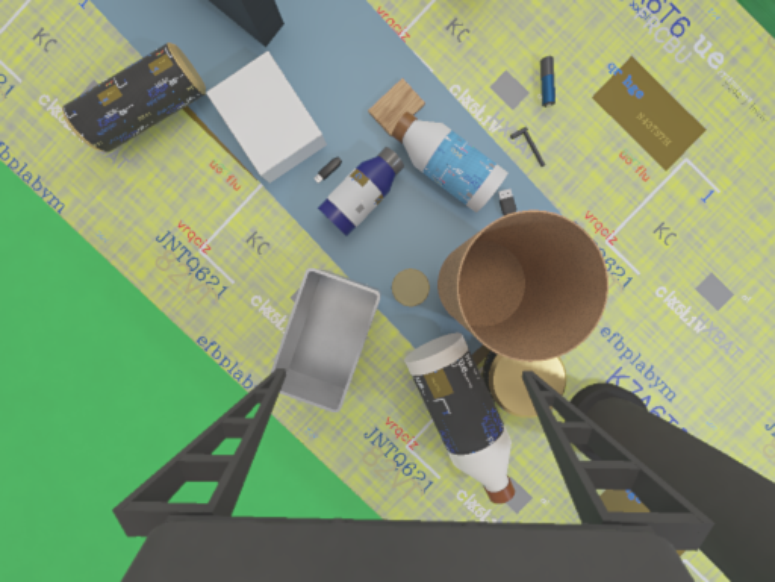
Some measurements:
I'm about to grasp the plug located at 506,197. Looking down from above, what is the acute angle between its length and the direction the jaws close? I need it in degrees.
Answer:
75 degrees
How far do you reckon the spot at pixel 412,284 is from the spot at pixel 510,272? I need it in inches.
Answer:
4.5 inches
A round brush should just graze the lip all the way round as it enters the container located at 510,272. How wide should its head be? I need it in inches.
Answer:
4.3 inches
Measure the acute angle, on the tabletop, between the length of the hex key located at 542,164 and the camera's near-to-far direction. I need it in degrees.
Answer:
33 degrees
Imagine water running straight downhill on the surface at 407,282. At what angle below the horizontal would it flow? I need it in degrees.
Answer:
0 degrees
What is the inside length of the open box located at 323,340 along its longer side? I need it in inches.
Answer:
4.7 inches
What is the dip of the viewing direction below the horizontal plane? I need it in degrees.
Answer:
88 degrees
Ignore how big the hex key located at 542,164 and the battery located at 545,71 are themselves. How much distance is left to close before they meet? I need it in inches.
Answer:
1.1 inches
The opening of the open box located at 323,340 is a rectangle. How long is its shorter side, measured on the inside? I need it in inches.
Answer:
2.8 inches
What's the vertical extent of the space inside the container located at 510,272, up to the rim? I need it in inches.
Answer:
5.6 inches
